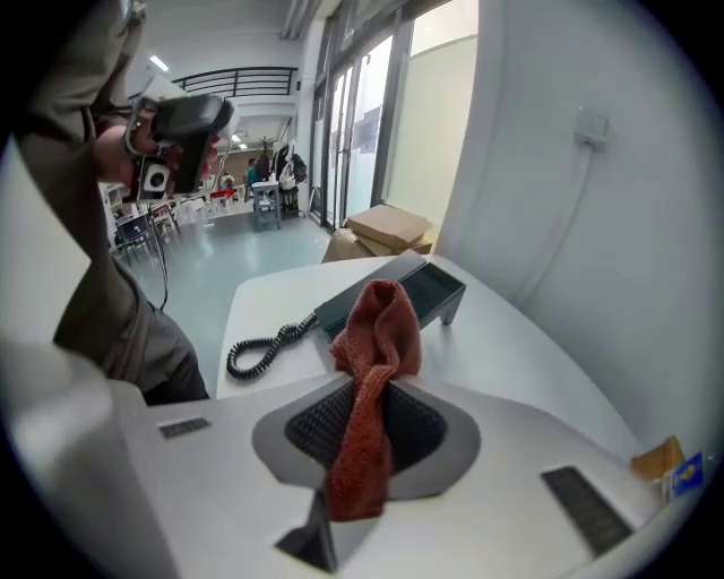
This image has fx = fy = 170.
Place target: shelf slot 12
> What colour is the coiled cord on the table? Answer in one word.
Black
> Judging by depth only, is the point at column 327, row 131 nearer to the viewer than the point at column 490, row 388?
No
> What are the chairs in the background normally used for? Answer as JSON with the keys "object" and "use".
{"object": "chair", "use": "sitting on"}
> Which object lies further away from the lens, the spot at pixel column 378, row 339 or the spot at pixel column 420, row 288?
The spot at pixel column 420, row 288
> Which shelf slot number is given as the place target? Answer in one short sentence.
The place target is shelf slot 12.
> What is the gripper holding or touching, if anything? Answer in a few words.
A reddish-brown cloth
